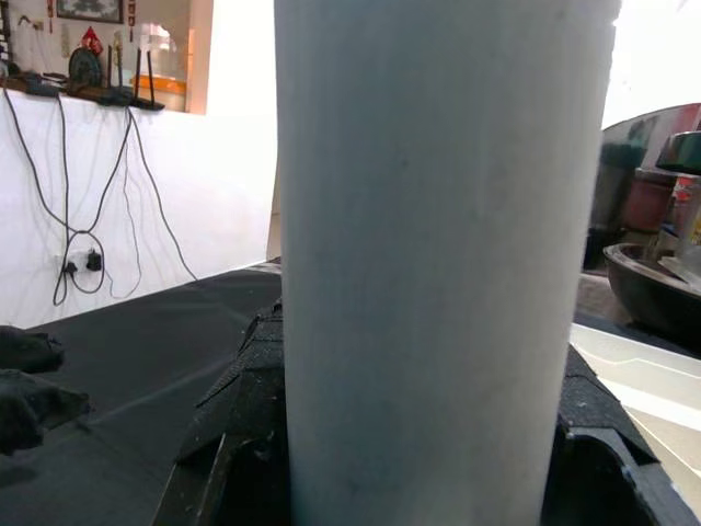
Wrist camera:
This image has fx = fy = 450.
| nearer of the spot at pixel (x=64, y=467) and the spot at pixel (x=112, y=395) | The spot at pixel (x=64, y=467) |
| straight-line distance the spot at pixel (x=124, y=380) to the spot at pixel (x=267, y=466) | 35.3 cm |
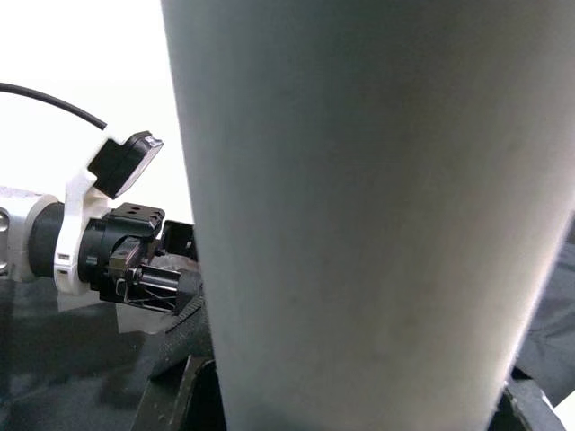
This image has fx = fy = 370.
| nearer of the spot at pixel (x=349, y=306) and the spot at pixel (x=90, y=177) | The spot at pixel (x=349, y=306) |
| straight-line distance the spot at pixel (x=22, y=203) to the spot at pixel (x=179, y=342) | 21.6 cm |
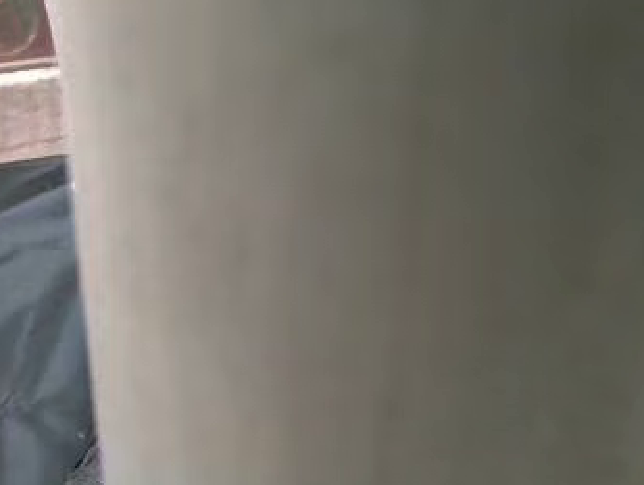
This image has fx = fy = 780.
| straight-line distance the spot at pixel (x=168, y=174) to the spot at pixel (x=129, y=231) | 0.6 cm |
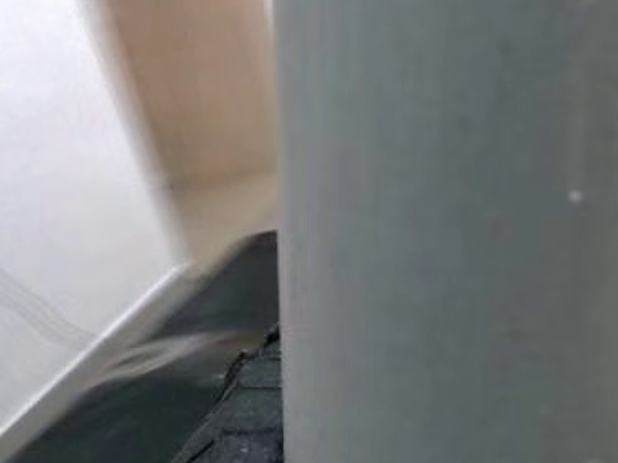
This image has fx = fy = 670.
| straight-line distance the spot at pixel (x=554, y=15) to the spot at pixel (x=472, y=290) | 2.1 cm |
